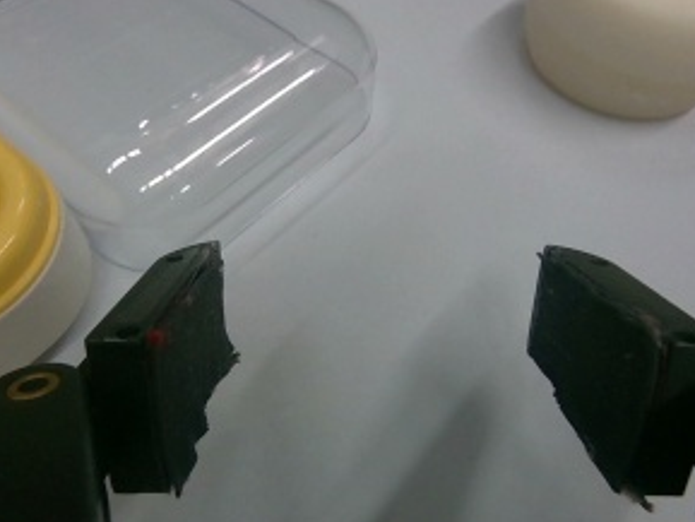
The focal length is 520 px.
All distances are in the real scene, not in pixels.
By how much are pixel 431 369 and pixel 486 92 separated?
97 mm

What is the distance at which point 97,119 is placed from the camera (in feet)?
0.507

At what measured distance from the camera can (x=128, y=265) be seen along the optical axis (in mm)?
132

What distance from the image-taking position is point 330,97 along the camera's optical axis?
164 millimetres

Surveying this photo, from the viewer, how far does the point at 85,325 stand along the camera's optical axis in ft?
0.396

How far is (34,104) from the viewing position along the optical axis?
15.6 centimetres

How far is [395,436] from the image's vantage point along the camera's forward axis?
11.4 centimetres

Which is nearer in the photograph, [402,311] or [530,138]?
[402,311]

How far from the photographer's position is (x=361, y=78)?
170mm

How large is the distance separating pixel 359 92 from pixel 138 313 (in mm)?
117

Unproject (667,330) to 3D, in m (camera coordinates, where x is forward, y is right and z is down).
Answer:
(0.069, 0.042, 0.009)

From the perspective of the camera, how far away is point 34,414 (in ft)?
0.195

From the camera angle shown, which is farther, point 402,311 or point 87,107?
point 87,107

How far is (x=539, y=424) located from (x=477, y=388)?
0.61 inches

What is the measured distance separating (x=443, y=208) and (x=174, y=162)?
77 millimetres

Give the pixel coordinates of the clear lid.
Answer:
(135, 82)

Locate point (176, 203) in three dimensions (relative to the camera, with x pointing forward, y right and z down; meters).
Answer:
(0.141, -0.047, -0.016)

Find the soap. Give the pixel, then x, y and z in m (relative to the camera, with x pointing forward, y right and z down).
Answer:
(652, 34), at (0.139, 0.080, -0.059)

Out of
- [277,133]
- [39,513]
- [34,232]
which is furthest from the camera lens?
[277,133]
